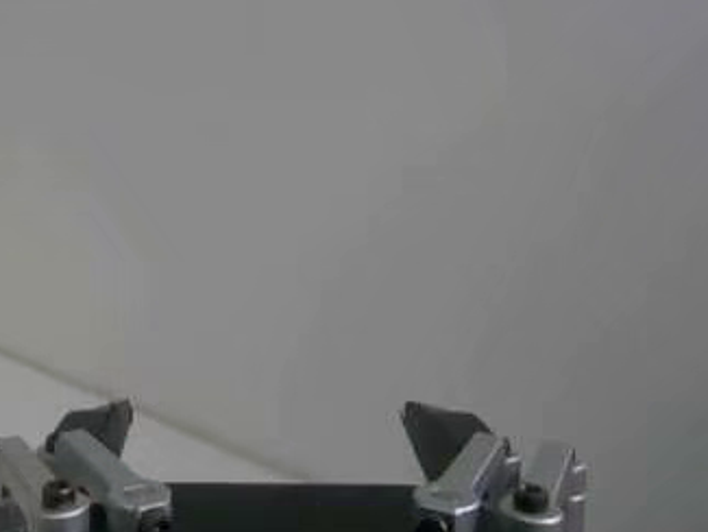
How far off is the spot at pixel (373, 417) from whoever took this picture? Round it. Reply in plain English.

The camera's distance to the spot at pixel (373, 417) comes out to 52 centimetres.

How far is the spot at pixel (369, 55) to the spot at pixel (136, 415)? Round it. Reply in plain English.

The segment joining the spot at pixel (369, 55) and the spot at pixel (136, 415) has a length of 31 centimetres.

How far back from the lens is the spot at pixel (136, 415)? Round it. Reply in plain English.

The spot at pixel (136, 415) has a depth from the camera of 52 centimetres.

Can you tell how far the spot at pixel (369, 121) is from the camera? Round it. Reply in plain English.

In this image, the depth of the spot at pixel (369, 121) is roughly 48 centimetres.

Calculate the distance from the spot at pixel (369, 121) to the spot at pixel (96, 295). Round it. Reply in plain English.

The distance of the spot at pixel (369, 121) from the spot at pixel (96, 295) is about 23 centimetres.

What is the depth value of the spot at pixel (615, 62)? Round it. Reply in plain English.

Looking through the camera, the spot at pixel (615, 62) is about 46 centimetres away.

